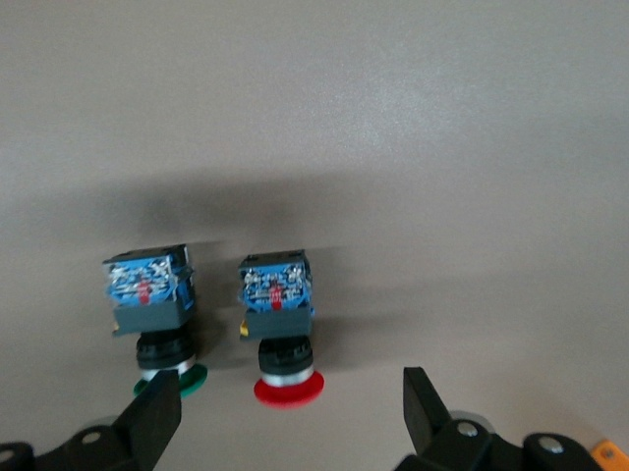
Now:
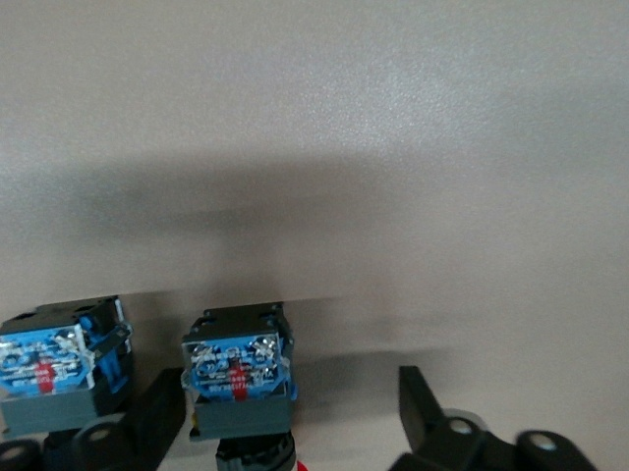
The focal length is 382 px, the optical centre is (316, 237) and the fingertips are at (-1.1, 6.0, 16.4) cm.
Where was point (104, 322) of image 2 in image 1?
[181, 258]
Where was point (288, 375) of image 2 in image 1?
[309, 297]
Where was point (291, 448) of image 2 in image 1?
[310, 352]
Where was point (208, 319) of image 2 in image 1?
[253, 258]
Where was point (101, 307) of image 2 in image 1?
[177, 249]
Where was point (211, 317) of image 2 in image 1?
[254, 257]
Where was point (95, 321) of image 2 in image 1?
[175, 257]
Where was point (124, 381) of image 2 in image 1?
[191, 303]
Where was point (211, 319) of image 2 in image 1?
[255, 258]
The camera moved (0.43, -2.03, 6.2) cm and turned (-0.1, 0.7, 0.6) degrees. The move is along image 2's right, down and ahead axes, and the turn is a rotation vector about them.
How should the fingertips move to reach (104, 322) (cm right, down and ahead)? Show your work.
Same point in image 1: (181, 258)
Lens distortion: small
With the camera's turn undone = (181, 258) rotated by (0.1, -0.7, -0.6) degrees = (176, 259)
Parallax in x = 176 - 104 = 72 px
Pixels from centre = 176 - 316 = -140 px
Depth = (focal length * move right - pixels from centre * move ahead) / parallax = (382 * 0.43 - (-140) * 6.2) / 72 = (164.26 - (-868)) / 72 = 1032.26 / 72 = 14.3 cm
Right of the camera = (x - centre x) * depth / focal length = (104 - 316) * 14.3 / 382 = -7.9 cm
Down from the camera = (y - centre y) * depth / focal length = (322 - 237) * 14.3 / 382 = 3.2 cm
Offset = (right, down, depth) - fingertips = (-7.9, 3.2, 14.3) - (-1.1, 6.0, 16.4) = (-6.8, -2.8, -2.1) cm
Is that point where the fingertips would close? no
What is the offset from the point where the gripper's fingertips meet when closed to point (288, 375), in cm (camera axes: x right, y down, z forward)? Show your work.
Same point in image 1: (309, 297)
Lens distortion: small
With the camera's turn undone = (309, 297) rotated by (0.1, -0.7, -0.6) degrees = (305, 296)
Parallax in y = 296 - 375 = -79 px
Pixels from centre = 296 - 237 = 59 px
Depth = (focal length * move down - pixels from centre * move ahead) / parallax = (382 * (-2.03) - 59 * 6.2) / (-79) = (-775.46 - 365.8) / (-79) = -1141.26 / (-79) = 14.4 cm
Right of the camera = (x - centre x) * depth / focal length = (288 - 316) * 14.4 / 382 = -1.1 cm
Down from the camera = (y - centre y) * depth / focal length = (375 - 237) * 14.4 / 382 = 5.2 cm
Offset = (right, down, depth) - fingertips = (-1.1, 5.2, 14.4) - (-1.1, 6.0, 16.4) = (0.0, -0.8, -2.0) cm
Is that point where the fingertips would close? yes
